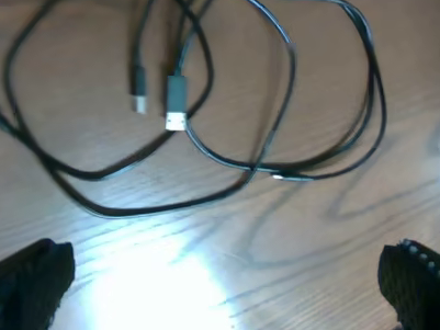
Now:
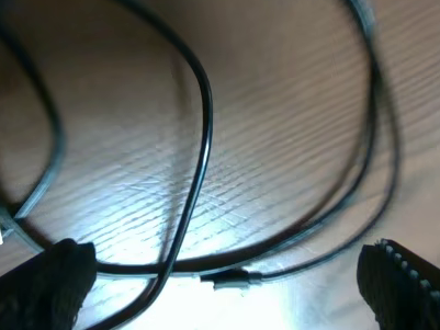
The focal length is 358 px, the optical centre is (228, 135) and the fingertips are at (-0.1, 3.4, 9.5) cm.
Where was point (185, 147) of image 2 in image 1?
[271, 95]
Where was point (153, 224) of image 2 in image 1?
[249, 137]
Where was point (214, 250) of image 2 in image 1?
[282, 160]
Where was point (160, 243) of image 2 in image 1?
[251, 151]
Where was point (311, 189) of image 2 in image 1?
[335, 132]
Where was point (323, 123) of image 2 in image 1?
[343, 94]
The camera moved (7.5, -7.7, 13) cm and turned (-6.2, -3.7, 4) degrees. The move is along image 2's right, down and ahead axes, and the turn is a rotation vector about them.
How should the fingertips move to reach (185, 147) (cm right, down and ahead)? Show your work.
Match in image 1: (271, 95)
Lens distortion: small
Without the rotation = (271, 95) rotated by (6.2, 3.7, -4) degrees = (291, 51)
Parallax in x = 291 - 185 = 106 px
Pixels from centre = 291 - 228 = 63 px
Depth = (focal length * move right - pixels from centre * move ahead) / parallax = (358 * 7.5 - 63 * 13) / 106 = (2685 - 819) / 106 = 1866 / 106 = 17.6 cm
Right of the camera = (x - centre x) * depth / focal length = (185 - 228) * 17.6 / 358 = -2.1 cm
Down from the camera = (y - centre y) * depth / focal length = (147 - 135) * 17.6 / 358 = 0.6 cm
Offset = (right, down, depth) - fingertips = (-2.1, 0.6, 17.6) - (-0.1, 3.4, 9.5) = (-2.0, -2.8, 8.1) cm
Is that point where the fingertips would close? no
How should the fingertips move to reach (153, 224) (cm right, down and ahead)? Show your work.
Match in image 1: (249, 137)
Lens distortion: small
Without the rotation = (249, 137) rotated by (6.2, 3.7, -4) degrees = (271, 96)
Parallax in y = 96 - 224 = -128 px
Pixels from centre = 96 - 135 = -39 px
Depth = (focal length * move down - pixels from centre * move ahead) / parallax = (358 * (-7.7) - (-39) * 13) / (-128) = (-2756.6 - (-507)) / (-128) = -2249.6 / (-128) = 17.6 cm
Right of the camera = (x - centre x) * depth / focal length = (153 - 228) * 17.6 / 358 = -3.7 cm
Down from the camera = (y - centre y) * depth / focal length = (224 - 135) * 17.6 / 358 = 4.4 cm
Offset = (right, down, depth) - fingertips = (-3.7, 4.4, 17.6) - (-0.1, 3.4, 9.5) = (-3.6, 1.0, 8.1) cm
Is that point where the fingertips would close? no
